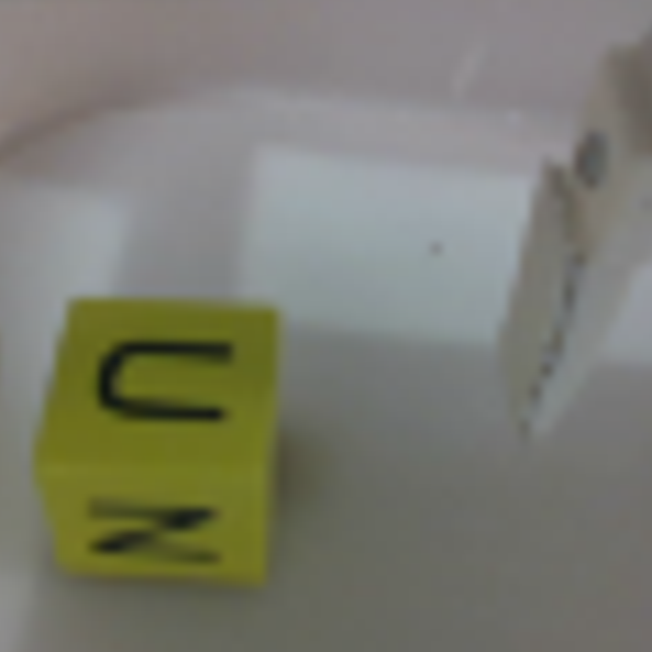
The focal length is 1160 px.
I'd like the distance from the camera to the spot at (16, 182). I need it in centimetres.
Close to 25.4 cm.
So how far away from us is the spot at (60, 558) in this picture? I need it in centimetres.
Somewhere near 18.9 cm.
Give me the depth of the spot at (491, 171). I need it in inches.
10.5 in.
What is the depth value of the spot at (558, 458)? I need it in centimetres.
Around 22.0 cm.
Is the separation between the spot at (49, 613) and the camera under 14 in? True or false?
True.
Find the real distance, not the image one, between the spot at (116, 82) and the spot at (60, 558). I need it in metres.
~0.128 m
